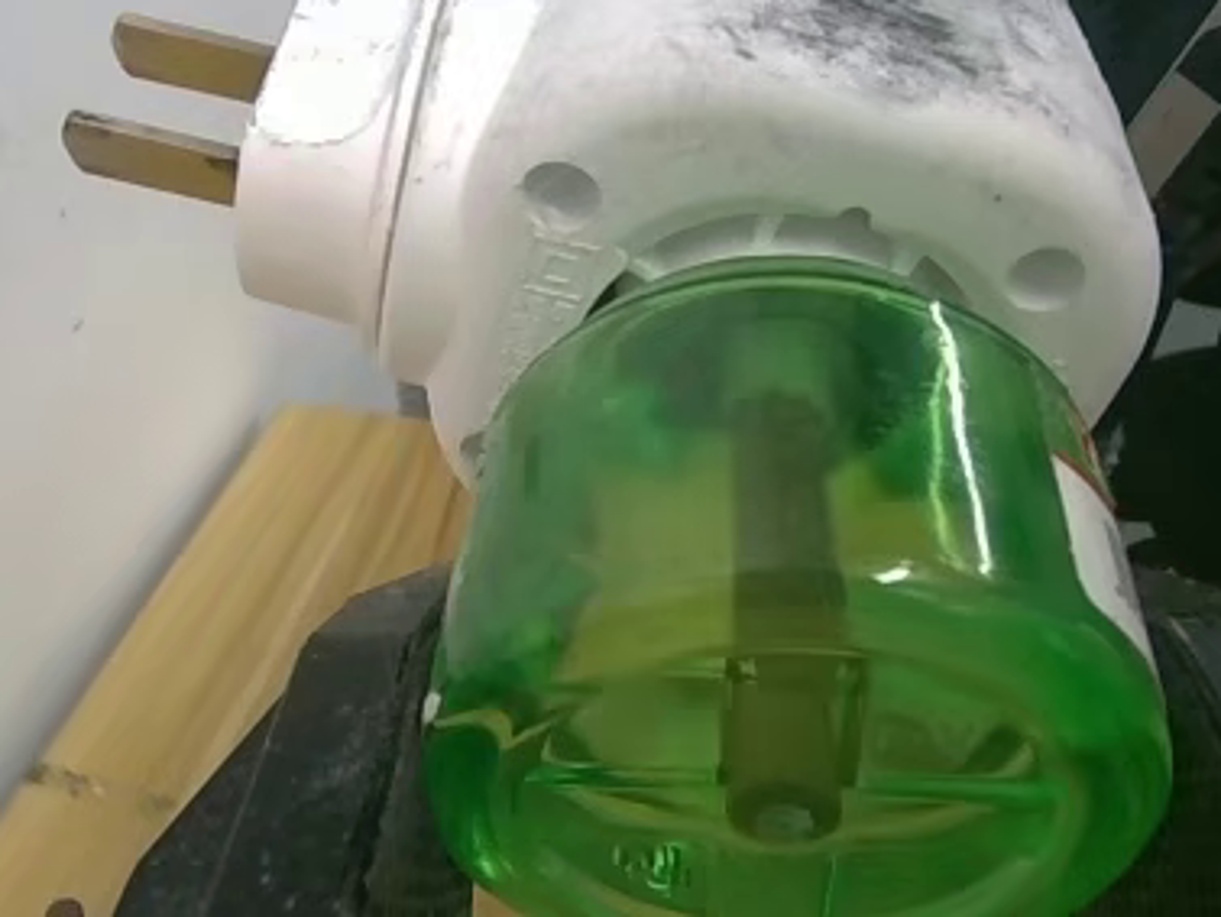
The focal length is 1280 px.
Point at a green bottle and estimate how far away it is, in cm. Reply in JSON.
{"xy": [795, 704], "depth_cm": 6.5}
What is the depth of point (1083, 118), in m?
0.087
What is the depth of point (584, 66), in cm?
8.3
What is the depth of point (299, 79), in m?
0.097
